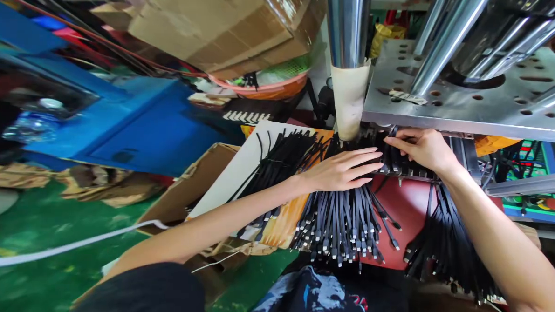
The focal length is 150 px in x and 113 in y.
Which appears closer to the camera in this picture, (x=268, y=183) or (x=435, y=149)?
(x=435, y=149)

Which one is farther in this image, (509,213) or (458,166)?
(509,213)

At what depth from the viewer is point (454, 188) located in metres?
0.132

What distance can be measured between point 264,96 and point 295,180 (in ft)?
1.543

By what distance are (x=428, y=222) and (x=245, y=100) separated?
2.610 feet

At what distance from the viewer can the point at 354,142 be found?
0.369 m

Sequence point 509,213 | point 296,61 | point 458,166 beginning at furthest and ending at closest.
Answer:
1. point 296,61
2. point 509,213
3. point 458,166

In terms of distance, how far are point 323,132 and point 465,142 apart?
348 millimetres

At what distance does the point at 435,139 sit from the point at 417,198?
0.680 feet

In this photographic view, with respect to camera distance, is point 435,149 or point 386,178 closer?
point 435,149

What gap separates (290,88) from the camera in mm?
582

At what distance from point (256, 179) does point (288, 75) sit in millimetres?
490

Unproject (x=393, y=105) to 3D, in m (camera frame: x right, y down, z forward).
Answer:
(0.130, -0.083, 0.139)

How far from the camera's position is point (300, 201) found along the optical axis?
34.7cm

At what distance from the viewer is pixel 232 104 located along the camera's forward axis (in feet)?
2.348

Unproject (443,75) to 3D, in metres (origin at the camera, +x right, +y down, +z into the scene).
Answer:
(0.237, -0.168, 0.146)

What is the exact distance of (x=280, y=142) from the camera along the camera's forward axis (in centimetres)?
45.4

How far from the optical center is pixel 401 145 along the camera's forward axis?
19.7cm

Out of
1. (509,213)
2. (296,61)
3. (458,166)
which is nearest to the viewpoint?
(458,166)

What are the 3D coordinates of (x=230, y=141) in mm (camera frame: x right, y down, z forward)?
(-248, -113, 1065)

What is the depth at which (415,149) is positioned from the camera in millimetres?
175

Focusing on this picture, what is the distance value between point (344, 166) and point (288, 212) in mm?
201

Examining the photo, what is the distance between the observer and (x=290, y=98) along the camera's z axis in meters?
0.629
